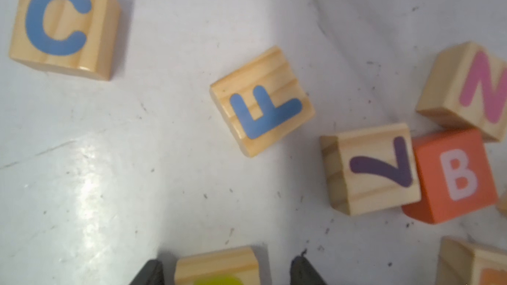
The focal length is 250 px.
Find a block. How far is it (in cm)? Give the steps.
Pixel: (261, 100)
Opposite edges: (227, 123), (297, 80)
Apparent span = sqrt((297 - 227)**2 + (123 - 80)**2) = 82 px
Actual span ~ 3.1 cm
Depth = focal length * actual span / apparent span = 250 * 3.1 / 82 = 9.5 cm
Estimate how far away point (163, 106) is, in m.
0.101
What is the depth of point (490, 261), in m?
0.099
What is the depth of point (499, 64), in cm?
10.4
